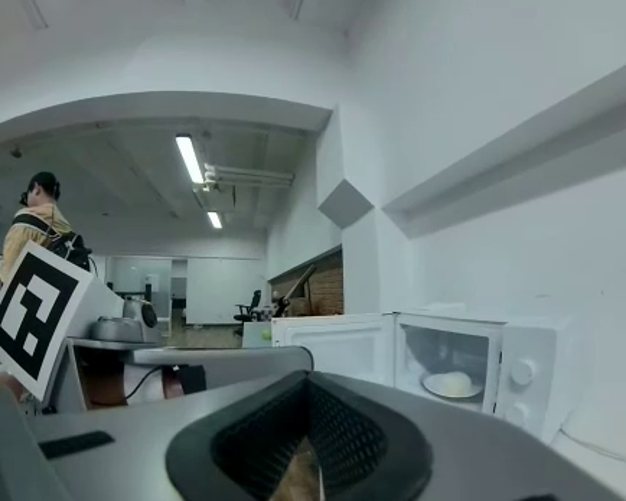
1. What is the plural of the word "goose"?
Geese
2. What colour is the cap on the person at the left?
Black
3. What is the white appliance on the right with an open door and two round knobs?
A microwave oven
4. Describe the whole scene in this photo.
A gripper with dark, textured fingers is in the foreground of a room with white walls and a wide arch. On the right, a white microwave stands open with a plate inside, and on the left a person with a backpack stands behind a square black-and-white marker. Farther back there are ceiling lights, an office chair and a patch of brick wall.
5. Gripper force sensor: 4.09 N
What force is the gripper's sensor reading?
The gripper's force sensor reads 4.09 N.
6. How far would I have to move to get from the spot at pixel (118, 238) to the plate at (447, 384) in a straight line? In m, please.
6.81
